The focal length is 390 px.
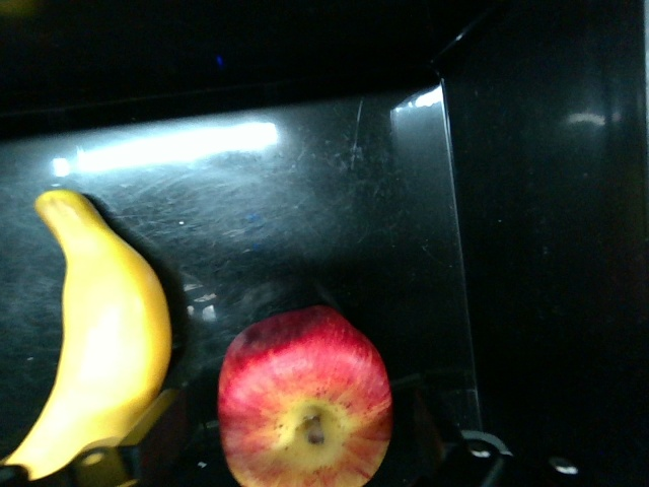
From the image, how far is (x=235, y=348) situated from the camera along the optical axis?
6.14 inches

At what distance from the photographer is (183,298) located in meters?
0.18

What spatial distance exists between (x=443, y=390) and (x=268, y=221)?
0.423 ft

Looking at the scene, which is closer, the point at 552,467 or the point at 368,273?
the point at 552,467

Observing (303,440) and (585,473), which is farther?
(303,440)

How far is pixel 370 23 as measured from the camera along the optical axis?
0.458 feet

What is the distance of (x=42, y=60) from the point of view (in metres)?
0.13

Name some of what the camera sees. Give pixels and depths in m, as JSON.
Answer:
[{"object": "apple", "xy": [305, 399], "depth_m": 0.131}]

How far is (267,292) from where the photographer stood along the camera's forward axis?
0.616ft

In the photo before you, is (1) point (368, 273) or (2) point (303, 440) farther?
(1) point (368, 273)

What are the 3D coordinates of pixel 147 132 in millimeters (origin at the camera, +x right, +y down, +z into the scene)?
(-79, -50, 171)

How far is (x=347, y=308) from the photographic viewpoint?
196 mm

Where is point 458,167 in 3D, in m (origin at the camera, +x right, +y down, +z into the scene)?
(0.064, -0.039, 0.190)

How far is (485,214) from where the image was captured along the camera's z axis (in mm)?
176

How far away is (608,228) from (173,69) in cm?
16.1

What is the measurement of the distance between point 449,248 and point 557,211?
6.8 centimetres

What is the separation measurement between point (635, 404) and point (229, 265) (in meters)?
0.16

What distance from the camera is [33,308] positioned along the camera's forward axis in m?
0.17
